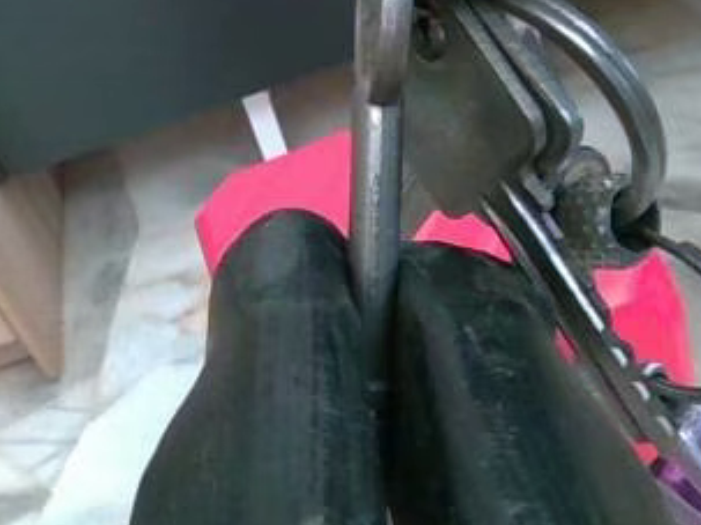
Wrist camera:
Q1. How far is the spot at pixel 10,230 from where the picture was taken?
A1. 47.3in.

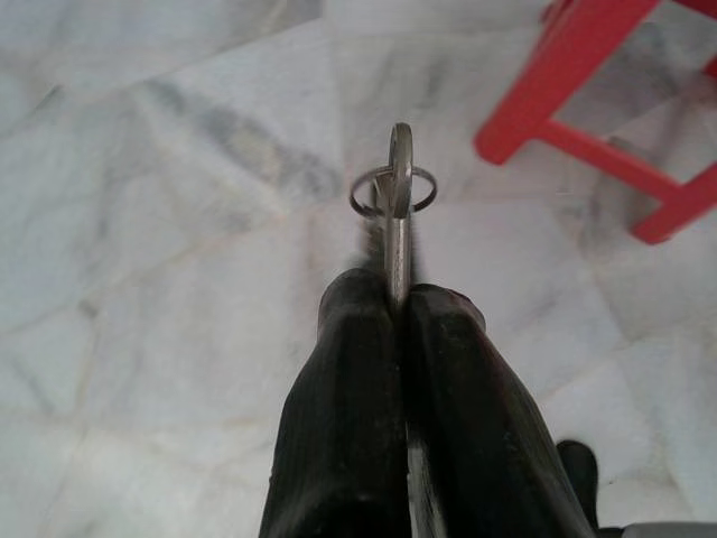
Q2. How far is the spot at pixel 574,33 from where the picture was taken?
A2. 19.3in.

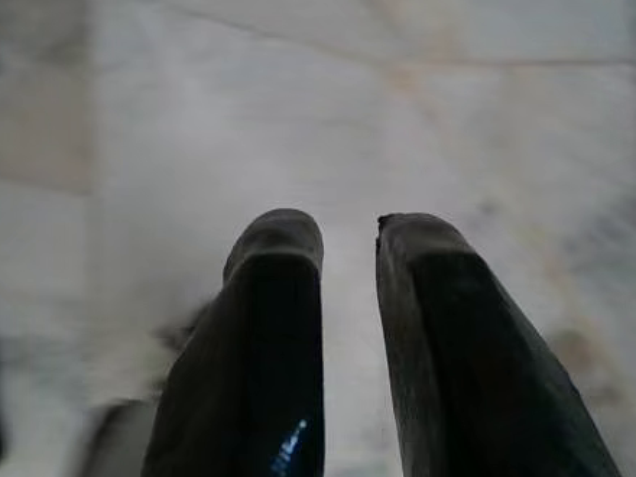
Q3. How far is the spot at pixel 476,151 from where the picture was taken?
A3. 26.4in.

